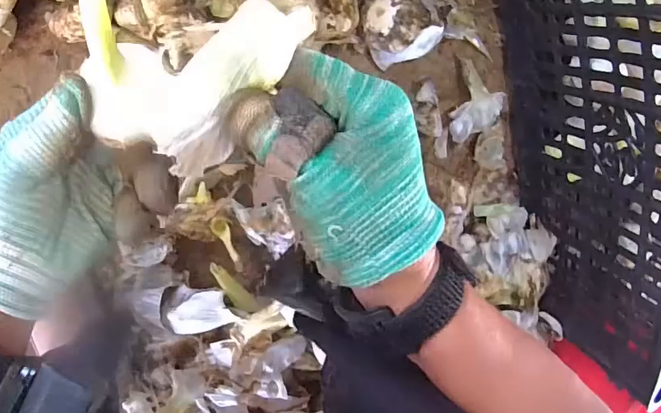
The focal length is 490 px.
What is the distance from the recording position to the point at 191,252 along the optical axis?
409 millimetres

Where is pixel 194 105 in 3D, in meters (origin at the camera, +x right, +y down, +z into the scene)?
(-0.051, -0.039, 0.181)

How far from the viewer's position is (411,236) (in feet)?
0.61

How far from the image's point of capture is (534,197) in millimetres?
483

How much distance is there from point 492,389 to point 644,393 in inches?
10.33

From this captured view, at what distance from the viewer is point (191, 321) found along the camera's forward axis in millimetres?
378

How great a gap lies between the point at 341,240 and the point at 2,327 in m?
0.16

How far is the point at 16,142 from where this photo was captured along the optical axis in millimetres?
167

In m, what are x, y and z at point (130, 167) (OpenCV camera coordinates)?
(-0.084, -0.017, 0.196)

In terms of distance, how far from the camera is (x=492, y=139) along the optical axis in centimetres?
46.1

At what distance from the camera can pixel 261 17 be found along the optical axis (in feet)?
0.51

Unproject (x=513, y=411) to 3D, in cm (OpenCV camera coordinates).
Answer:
(9.7, 10.0, 22.1)

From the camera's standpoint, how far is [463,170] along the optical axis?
47.1cm

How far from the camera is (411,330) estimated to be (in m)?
0.21
